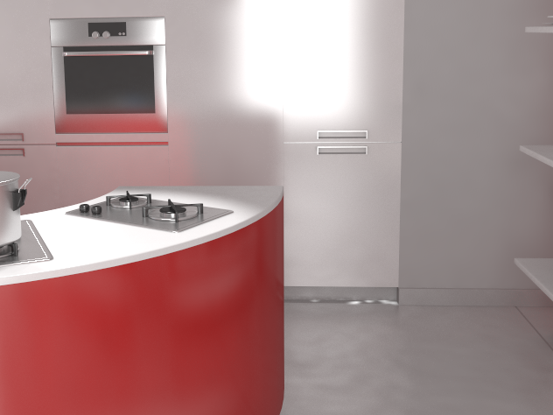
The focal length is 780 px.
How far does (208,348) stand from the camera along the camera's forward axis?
2.24 meters

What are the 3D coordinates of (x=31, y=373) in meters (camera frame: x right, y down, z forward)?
(-0.59, 0.40, 1.87)

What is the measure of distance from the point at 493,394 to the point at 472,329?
68 cm

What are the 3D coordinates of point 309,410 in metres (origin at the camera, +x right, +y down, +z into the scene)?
(0.12, 0.77, 3.05)

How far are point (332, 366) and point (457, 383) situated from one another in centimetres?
52

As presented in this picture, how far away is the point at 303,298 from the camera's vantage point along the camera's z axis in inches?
167

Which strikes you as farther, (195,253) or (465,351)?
(465,351)

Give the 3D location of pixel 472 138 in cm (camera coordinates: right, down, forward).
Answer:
(99, -35, 400)

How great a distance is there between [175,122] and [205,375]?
1998 millimetres

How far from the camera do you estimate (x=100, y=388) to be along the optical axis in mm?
1980

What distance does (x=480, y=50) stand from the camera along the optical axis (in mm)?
3902

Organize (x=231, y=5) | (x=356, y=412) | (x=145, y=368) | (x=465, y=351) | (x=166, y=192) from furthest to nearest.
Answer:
(x=231, y=5) → (x=465, y=351) → (x=356, y=412) → (x=166, y=192) → (x=145, y=368)

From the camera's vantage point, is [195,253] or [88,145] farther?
[88,145]

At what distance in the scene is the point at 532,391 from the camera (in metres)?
3.23

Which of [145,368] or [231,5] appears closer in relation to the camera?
[145,368]

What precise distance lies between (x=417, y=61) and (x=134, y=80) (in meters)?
1.44

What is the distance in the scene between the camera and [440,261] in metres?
4.15

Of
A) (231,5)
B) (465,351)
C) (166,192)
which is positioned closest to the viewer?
(166,192)

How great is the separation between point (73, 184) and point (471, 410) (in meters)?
2.25

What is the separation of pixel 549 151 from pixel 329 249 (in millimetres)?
1270

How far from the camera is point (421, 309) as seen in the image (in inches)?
162

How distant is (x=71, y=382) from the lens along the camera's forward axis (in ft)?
6.33

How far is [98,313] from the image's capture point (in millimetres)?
1938
